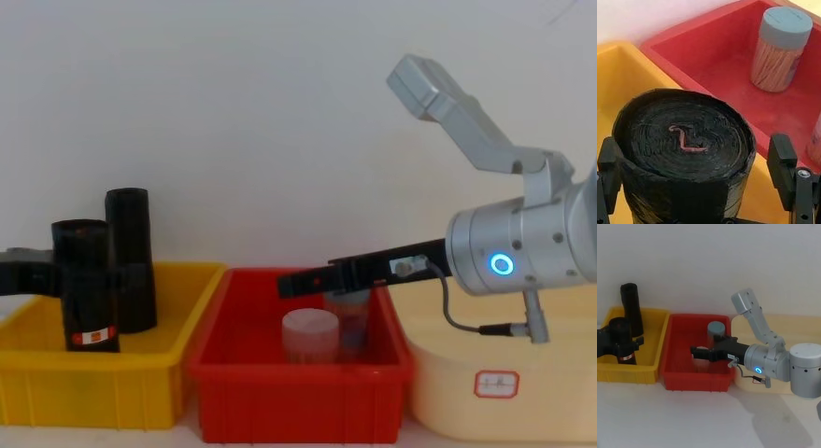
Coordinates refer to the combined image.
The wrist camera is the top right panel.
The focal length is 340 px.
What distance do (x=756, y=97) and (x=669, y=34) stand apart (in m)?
0.117

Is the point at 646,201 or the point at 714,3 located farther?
the point at 714,3

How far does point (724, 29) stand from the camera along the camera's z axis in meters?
0.389

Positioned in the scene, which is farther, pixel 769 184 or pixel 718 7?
pixel 718 7

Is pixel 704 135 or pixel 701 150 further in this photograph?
pixel 704 135

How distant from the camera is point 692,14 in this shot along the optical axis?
371mm

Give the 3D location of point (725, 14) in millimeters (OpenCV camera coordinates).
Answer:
(18, -108, 380)

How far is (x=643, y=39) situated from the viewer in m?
0.337

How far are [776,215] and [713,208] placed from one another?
0.116 meters

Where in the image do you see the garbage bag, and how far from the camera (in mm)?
[684,137], 130 mm

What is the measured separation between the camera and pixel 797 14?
0.356 meters

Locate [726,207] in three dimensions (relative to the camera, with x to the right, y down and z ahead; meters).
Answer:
(0.007, 0.037, 0.131)

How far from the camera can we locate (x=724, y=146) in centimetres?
13.8

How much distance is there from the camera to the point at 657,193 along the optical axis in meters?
0.123

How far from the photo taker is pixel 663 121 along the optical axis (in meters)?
0.142

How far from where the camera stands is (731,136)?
0.142 meters

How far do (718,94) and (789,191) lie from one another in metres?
0.234

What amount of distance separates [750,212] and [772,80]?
0.171m
